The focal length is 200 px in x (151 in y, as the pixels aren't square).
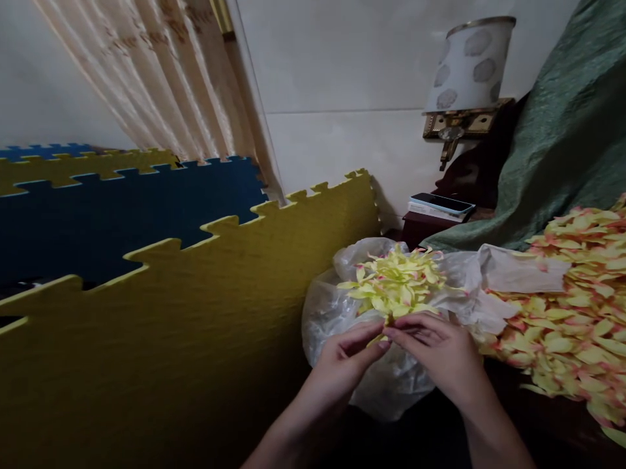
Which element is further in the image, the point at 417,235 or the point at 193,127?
the point at 193,127

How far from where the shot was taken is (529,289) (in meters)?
0.270

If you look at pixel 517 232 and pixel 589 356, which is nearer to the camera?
pixel 589 356

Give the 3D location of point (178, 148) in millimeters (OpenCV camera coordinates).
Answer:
(-696, -610, 1246)

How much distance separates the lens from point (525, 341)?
25.0cm

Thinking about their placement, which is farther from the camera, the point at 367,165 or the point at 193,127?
the point at 193,127

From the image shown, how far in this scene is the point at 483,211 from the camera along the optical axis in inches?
18.43

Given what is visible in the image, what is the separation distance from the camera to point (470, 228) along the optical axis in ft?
1.363

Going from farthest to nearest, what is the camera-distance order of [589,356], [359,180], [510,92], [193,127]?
[193,127] → [359,180] → [510,92] → [589,356]

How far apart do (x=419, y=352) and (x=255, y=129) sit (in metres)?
1.045

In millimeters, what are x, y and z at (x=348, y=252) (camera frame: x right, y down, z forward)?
(82, 53, 454)

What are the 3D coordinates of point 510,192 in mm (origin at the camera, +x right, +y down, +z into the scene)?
(378, -109, 332)

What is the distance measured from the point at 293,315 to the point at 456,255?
1.284 feet

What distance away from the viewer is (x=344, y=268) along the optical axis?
435 millimetres

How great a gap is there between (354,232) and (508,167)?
399mm

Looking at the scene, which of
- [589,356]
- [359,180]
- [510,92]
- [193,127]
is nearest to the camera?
[589,356]

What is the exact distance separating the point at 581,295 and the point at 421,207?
0.373 metres

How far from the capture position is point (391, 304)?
13.29 inches

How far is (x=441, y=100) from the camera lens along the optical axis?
0.315m

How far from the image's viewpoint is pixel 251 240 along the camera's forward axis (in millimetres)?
339

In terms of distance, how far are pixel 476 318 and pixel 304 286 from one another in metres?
0.329

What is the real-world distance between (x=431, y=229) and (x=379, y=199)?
0.247 m

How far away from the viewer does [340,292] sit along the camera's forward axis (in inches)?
15.66
